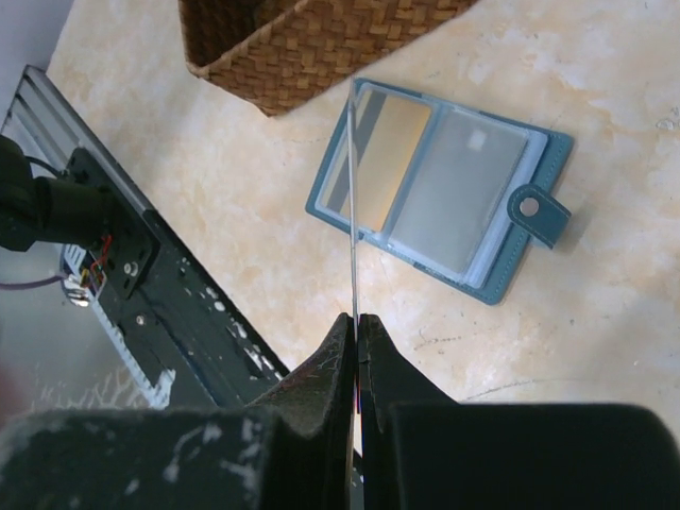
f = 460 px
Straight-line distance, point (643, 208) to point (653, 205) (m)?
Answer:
0.005 meters
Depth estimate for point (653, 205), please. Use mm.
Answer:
218 millimeters
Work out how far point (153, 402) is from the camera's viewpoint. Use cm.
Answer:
42.6 centimeters
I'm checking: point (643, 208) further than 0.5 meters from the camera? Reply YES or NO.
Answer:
NO
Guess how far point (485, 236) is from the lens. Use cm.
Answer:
26.1 centimeters
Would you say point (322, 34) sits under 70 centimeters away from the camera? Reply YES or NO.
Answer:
YES
